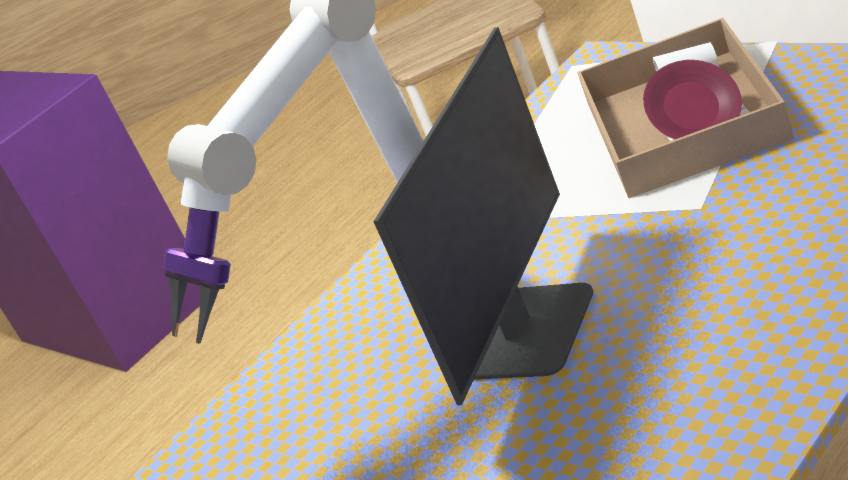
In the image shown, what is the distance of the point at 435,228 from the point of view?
6.341ft

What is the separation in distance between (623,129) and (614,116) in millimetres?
63

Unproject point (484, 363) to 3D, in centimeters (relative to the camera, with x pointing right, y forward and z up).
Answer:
(9.4, 214.8, -19.2)

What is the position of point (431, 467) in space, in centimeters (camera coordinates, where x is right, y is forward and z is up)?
(1.1, 200.2, -32.9)

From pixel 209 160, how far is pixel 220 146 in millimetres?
26

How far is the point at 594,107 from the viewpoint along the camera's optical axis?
8.433 feet

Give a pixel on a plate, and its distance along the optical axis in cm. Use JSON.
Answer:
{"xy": [690, 97], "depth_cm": 250.3}

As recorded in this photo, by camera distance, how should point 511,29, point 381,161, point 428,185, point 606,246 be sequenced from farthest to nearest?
point 381,161
point 511,29
point 606,246
point 428,185

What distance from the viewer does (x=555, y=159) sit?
8.592 feet

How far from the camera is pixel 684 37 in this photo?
269.3cm

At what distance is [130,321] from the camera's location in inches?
150.02

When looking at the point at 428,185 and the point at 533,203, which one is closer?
the point at 428,185

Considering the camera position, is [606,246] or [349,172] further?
[349,172]

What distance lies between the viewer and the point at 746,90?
2567 mm

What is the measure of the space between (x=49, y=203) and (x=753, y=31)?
71.86 inches

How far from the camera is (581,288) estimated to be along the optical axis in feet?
7.29

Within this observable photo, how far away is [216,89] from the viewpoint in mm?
5363

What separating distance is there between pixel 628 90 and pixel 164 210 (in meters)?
1.60
